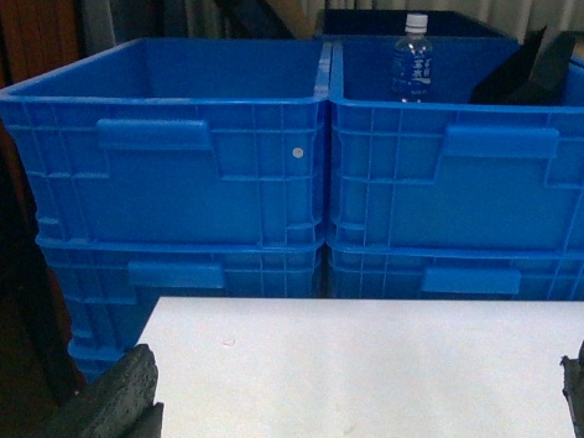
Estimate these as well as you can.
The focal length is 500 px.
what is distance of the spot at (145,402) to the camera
Somewhere near 9.3cm.
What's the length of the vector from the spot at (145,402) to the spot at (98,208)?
About 45.8cm apart.
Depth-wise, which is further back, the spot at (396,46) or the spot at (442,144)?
Looks like the spot at (396,46).
